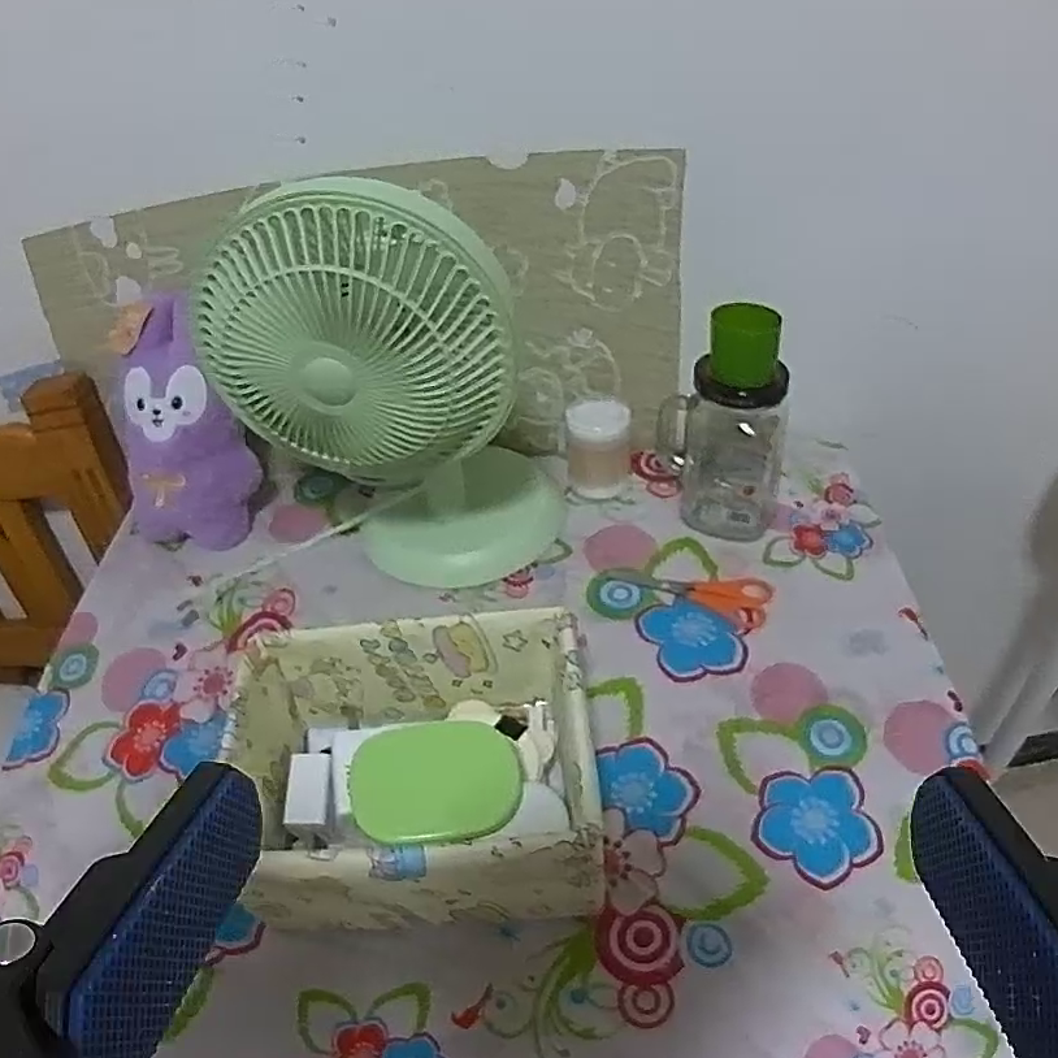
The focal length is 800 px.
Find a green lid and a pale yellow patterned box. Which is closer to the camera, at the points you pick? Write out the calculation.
Green lid: at (745, 326), depth: about 54.0 cm
Pale yellow patterned box: at (406, 667), depth: about 47.2 cm
Compare the depths: 47.2 < 54.0
Closer: pale yellow patterned box
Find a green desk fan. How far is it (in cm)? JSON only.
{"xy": [355, 333], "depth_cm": 42.7}
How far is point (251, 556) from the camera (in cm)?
65.6
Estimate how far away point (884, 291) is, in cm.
66.3
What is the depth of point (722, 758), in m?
0.49
